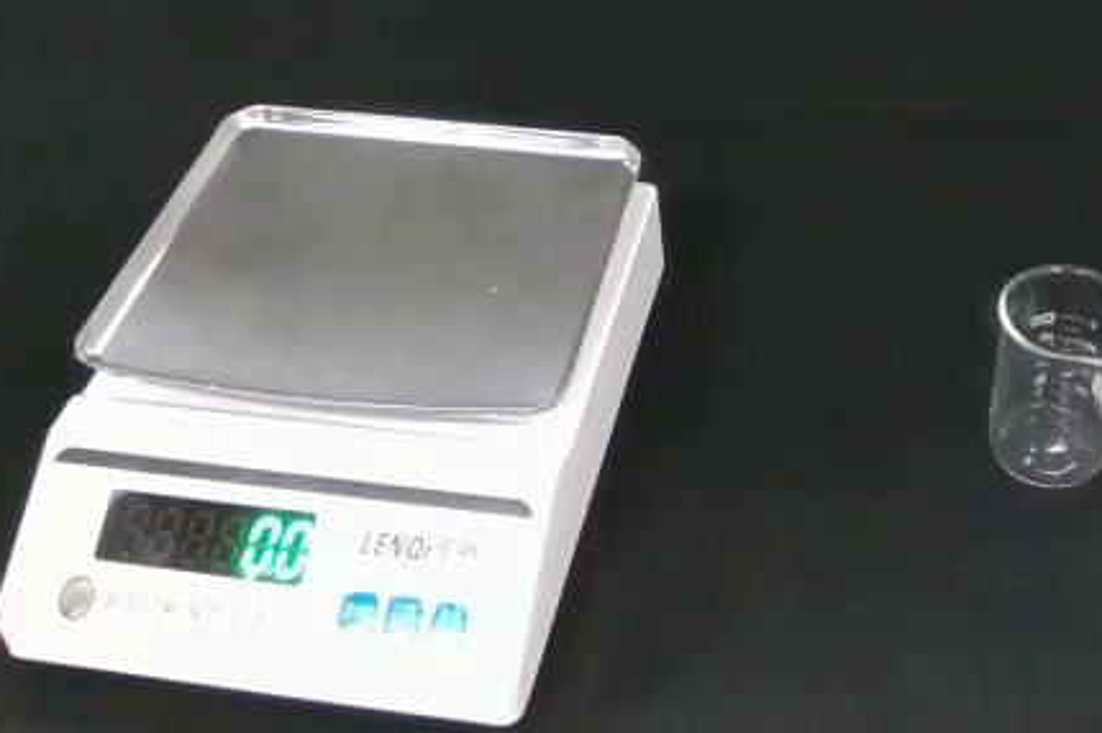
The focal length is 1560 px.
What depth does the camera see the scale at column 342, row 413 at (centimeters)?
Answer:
57 cm
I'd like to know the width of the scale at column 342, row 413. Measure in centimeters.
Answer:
20 cm
